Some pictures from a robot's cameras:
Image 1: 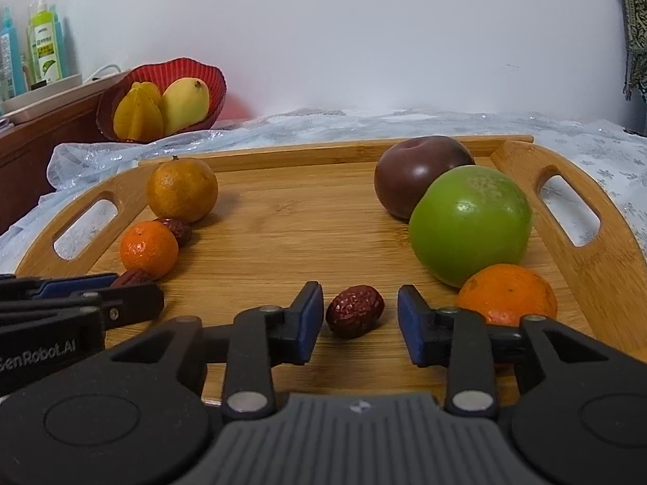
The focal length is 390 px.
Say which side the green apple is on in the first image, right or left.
right
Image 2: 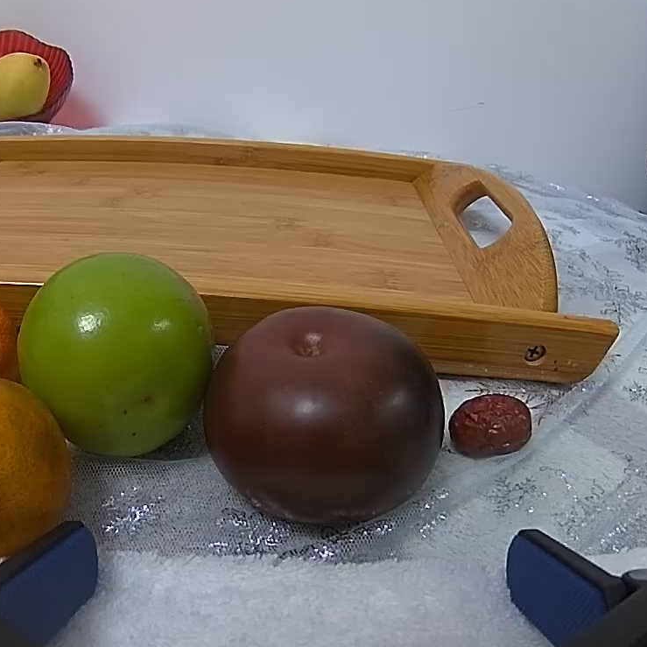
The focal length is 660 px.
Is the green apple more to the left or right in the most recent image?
left
